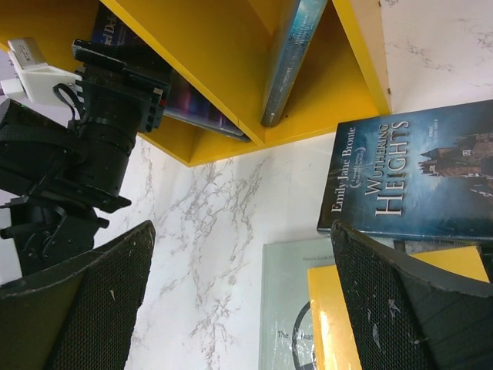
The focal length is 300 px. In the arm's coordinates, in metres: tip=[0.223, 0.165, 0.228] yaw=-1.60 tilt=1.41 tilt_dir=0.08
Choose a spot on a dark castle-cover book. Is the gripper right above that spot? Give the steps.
Dark castle-cover book: at (410, 177)
Spot straight below the gripper: (365, 292)
Gap right in the picture ≈ 0.071 m
Gap up in the picture ≈ 0.095 m
Picture right, in the arm's axes = (cos(yaw), sin(yaw)) = (cos(-1.60), sin(-1.60)) = (-0.029, -1.000)
Picture up, in the arm's axes = (-sin(yaw), cos(yaw)) = (1.000, -0.029)
Move = gap right × picture right + gap up × picture up = 0.071 × (-0.029, -1.000) + 0.095 × (1.000, -0.029) = (0.093, -0.074) m
New position = tip + move = (0.223, 0.165) + (0.093, -0.074) = (0.316, 0.091) m
Distance to move = √(0.093² + (-0.074)²) = 0.119 m
Lined up (within 0.02 m)? 0.119 ≥ 0.02, so no
